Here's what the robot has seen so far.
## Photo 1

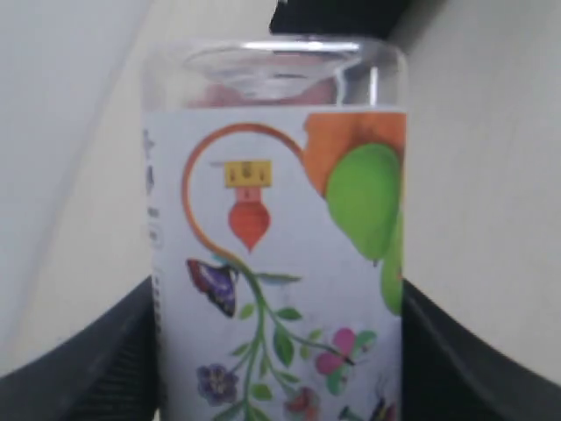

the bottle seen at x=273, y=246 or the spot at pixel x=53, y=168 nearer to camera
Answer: The bottle seen at x=273, y=246 is closer.
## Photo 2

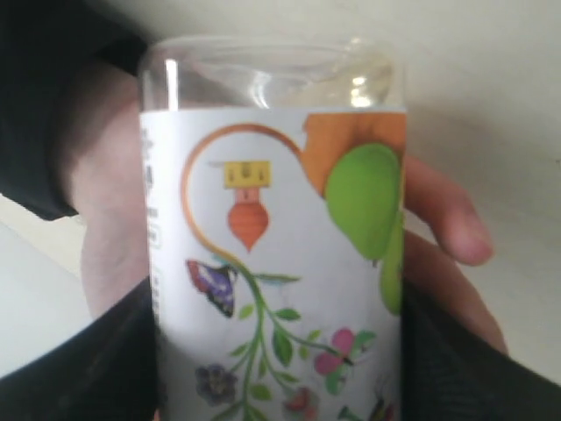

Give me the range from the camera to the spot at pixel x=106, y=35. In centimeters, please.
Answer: It's roughly 18.0 centimetres from the lens.
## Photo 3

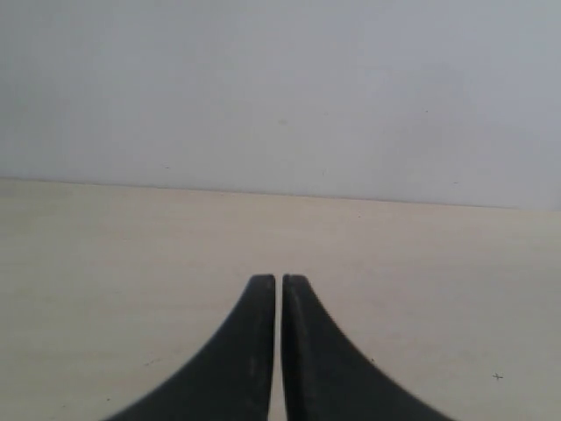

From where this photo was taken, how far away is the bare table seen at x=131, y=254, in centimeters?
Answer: Roughly 51.4 centimetres from the viewpoint.
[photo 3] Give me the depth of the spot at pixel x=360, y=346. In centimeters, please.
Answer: I'd estimate 42.3 centimetres.
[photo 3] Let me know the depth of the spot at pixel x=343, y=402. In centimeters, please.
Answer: Around 6.3 centimetres.
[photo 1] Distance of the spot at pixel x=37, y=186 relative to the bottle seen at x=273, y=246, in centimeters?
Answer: I'd say 49.7 centimetres.
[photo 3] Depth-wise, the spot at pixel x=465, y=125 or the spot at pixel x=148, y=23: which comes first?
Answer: That's the spot at pixel x=148, y=23.
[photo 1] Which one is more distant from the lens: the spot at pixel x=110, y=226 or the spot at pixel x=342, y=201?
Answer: Farther: the spot at pixel x=110, y=226
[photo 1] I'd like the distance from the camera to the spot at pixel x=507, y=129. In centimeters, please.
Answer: It's 33.4 centimetres away.
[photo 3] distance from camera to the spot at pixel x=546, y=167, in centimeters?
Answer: 78.3 centimetres or so.
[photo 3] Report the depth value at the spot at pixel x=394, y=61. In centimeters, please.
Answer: Somewhere near 64.2 centimetres.
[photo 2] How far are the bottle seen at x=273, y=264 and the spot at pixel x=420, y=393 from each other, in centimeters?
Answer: Roughly 4.5 centimetres.
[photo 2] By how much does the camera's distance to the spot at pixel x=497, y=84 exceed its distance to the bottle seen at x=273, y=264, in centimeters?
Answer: My estimate is 5.7 centimetres.
